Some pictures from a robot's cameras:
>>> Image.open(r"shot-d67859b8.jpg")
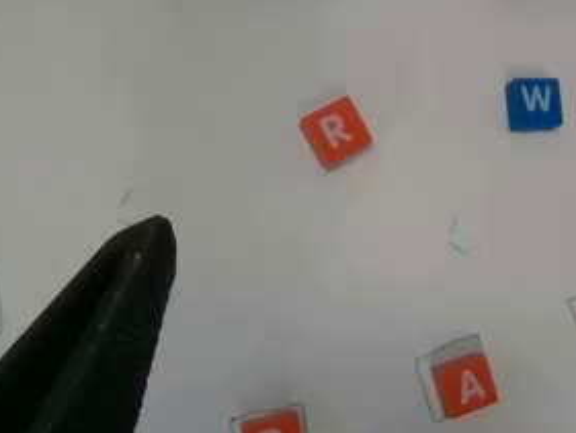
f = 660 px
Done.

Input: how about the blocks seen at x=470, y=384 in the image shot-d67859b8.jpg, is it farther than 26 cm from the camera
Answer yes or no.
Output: Yes
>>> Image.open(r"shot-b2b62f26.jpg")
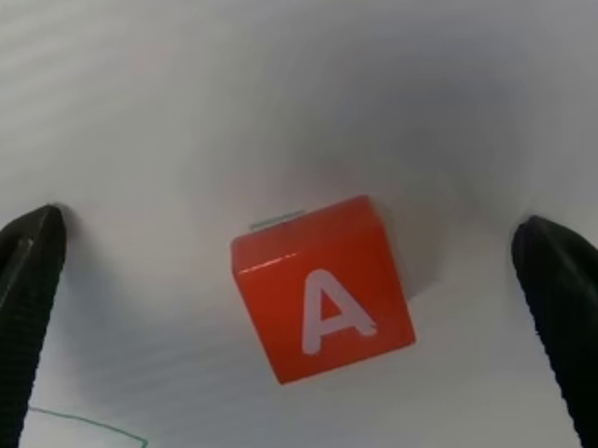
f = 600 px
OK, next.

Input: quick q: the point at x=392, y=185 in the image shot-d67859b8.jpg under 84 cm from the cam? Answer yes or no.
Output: Yes
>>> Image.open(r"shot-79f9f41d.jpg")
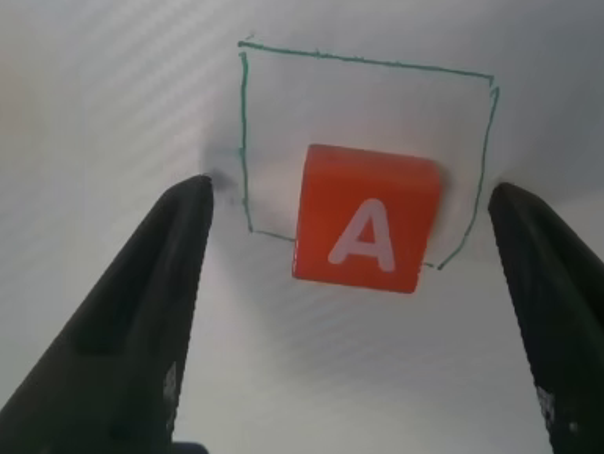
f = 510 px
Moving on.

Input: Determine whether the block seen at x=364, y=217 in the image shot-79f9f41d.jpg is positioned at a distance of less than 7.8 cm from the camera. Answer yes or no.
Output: No
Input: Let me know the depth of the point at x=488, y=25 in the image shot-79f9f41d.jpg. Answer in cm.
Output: Close to 10.5 cm.
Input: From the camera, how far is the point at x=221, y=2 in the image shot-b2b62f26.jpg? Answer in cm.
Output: That's 10.8 cm.
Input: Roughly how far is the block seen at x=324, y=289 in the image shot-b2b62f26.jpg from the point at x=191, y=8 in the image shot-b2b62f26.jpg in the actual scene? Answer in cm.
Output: They're about 5.7 cm apart.
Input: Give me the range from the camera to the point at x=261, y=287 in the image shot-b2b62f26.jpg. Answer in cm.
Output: I'd estimate 11.3 cm.
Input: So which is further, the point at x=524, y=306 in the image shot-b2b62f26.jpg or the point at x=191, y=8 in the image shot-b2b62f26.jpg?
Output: The point at x=524, y=306 in the image shot-b2b62f26.jpg is farther.
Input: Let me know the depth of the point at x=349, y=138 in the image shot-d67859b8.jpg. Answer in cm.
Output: Estimated at 36.9 cm.
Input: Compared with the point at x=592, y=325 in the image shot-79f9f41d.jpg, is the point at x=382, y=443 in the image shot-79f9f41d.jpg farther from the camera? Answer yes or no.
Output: Yes
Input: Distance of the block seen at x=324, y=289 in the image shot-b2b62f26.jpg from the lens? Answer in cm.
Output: The camera is 11.5 cm from the block seen at x=324, y=289 in the image shot-b2b62f26.jpg.
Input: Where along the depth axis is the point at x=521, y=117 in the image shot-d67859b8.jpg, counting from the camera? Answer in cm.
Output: Approximately 39.1 cm.
